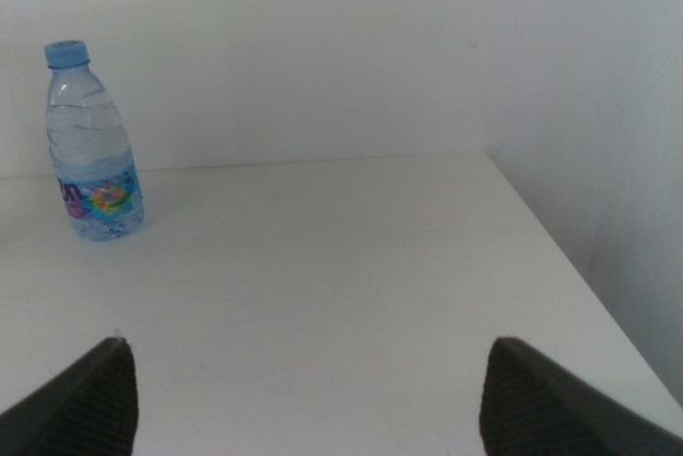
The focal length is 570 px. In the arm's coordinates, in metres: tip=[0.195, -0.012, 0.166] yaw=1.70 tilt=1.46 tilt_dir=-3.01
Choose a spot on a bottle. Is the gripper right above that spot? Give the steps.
Bottle: pixel (90, 147)
Going straight down, the gripper lands: below the picture
Error right in the picture: about -0.168 m
Error up in the picture: about 0.364 m
Picture right, in the arm's axes = (cos(yaw), sin(yaw)) = (cos(1.70), sin(1.70)) = (-0.129, 0.992)
Picture up, in the arm's axes = (-sin(yaw), cos(yaw)) = (-0.992, -0.129)
Move = error right * picture right + error up * picture up = -0.168 * (-0.129, 0.992) + 0.364 * (-0.992, -0.129) = (-0.339, -0.214) m
New position = tip + move = (0.195, -0.012) + (-0.339, -0.214) = (-0.144, -0.226) m
Distance to move = sqrt((-0.339)^2 + (-0.214)^2) = 0.401 m
Lined up (within 0.02 m)? 0.401 >= 0.02, so no
